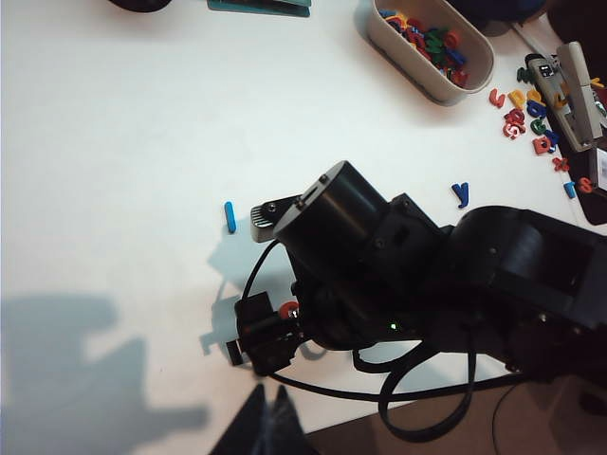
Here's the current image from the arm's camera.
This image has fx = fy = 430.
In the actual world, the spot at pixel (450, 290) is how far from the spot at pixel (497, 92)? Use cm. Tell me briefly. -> Just about 53.0 cm.
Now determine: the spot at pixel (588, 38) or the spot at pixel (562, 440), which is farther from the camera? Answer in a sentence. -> I think the spot at pixel (562, 440).
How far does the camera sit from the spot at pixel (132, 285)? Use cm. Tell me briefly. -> 39.3 cm from the camera.
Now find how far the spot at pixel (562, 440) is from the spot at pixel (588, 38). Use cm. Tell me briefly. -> roughly 129.8 cm
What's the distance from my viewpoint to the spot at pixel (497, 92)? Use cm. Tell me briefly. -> Estimated at 63.3 cm.
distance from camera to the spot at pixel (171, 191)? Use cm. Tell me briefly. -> Estimated at 43.0 cm.
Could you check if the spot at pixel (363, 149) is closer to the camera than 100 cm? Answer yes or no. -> yes
